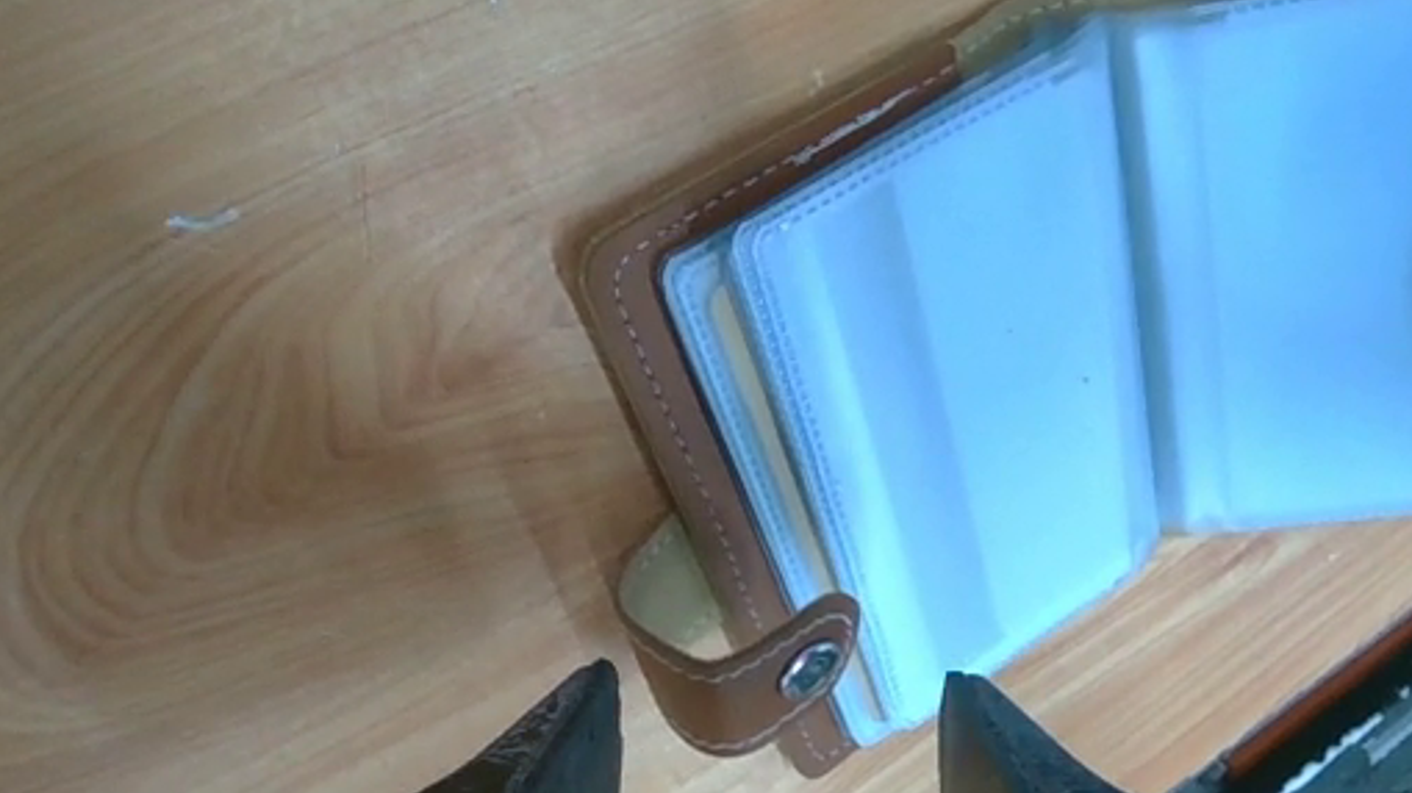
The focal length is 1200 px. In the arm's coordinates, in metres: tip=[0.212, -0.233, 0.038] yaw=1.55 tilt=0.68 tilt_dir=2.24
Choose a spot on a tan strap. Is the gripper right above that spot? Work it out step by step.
Tan strap: pixel (730, 694)
Going straight down, the gripper lands at: (759, 677)
Offset right in the picture ≈ -0.004 m
Offset up in the picture ≈ -0.002 m
Picture right, in the arm's axes = (cos(yaw), sin(yaw)) = (cos(1.55), sin(1.55)) = (0.021, 1.000)
Picture up, in the arm's axes = (-sin(yaw), cos(yaw)) = (-1.000, 0.021)
Move = offset right × picture right + offset up × picture up = -0.004 × (0.021, 1.000) + (-0.002) × (-1.000, 0.021) = (0.002, -0.004) m
Goal = tip + move = (0.212, -0.233) + (0.002, -0.004) = (0.214, -0.237) m
Distance to move = √(0.002² + (-0.004)²) = 0.004 m
Lined up (within 0.02 m)? 0.004 < 0.02, so yes
